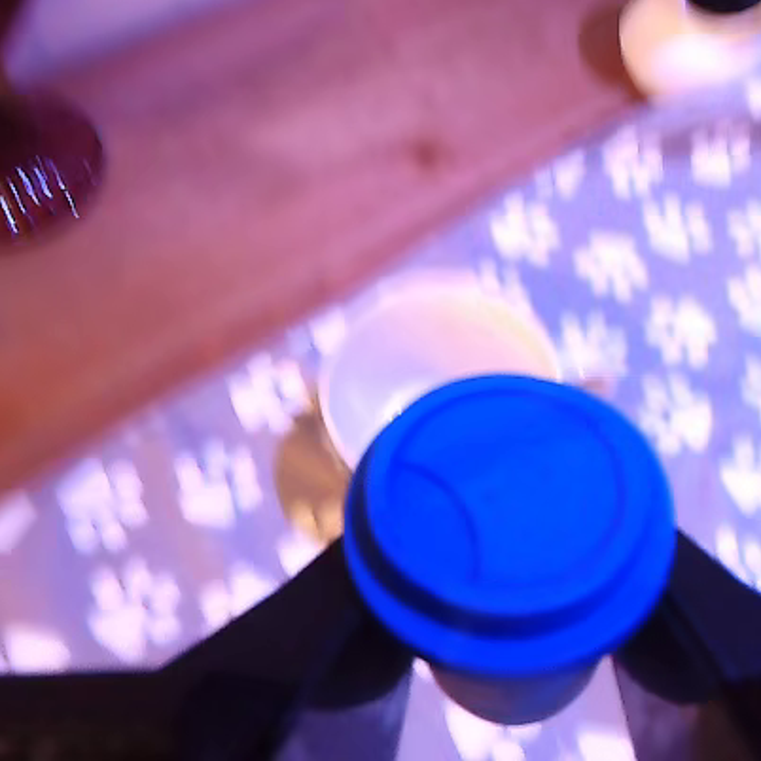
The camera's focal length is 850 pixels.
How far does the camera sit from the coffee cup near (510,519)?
8.5 centimeters
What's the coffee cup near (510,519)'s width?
3.2 centimeters
